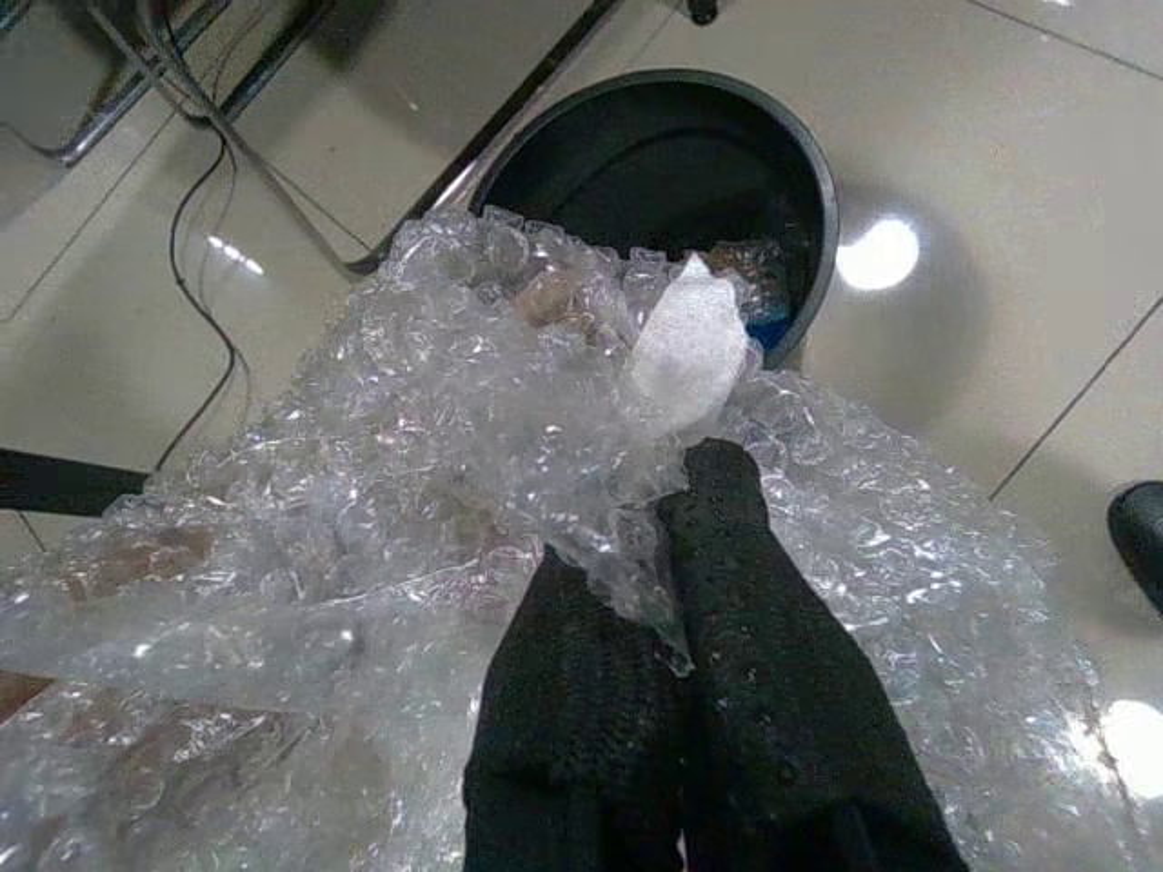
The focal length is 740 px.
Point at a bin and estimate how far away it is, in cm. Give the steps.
Location: (800, 164)
Edge pixels: (544, 112), (832, 263)
Apparent size = √((832 - 544)² + (263 - 112)²) = 325 px
Physical size ≈ 23.7 cm
Distance from the camera = focal length × physical size / apparent size = 740 × 23.7 / 325 = 54.0 cm
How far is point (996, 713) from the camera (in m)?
0.12
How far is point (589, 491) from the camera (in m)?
0.08
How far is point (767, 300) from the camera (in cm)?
68.4
